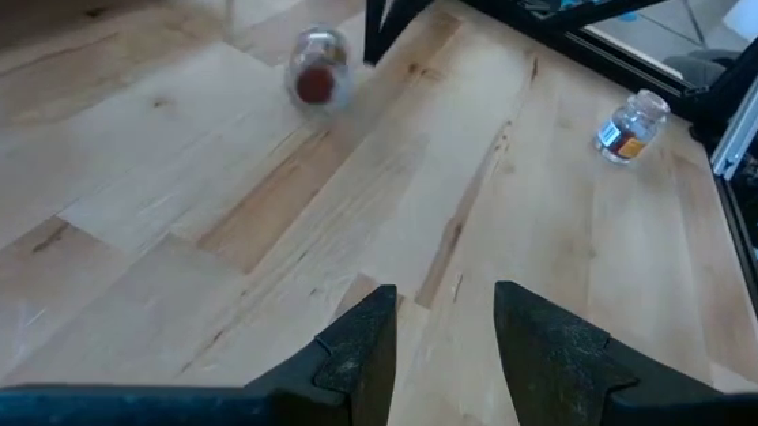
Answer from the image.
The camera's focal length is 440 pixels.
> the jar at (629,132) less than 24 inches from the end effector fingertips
yes
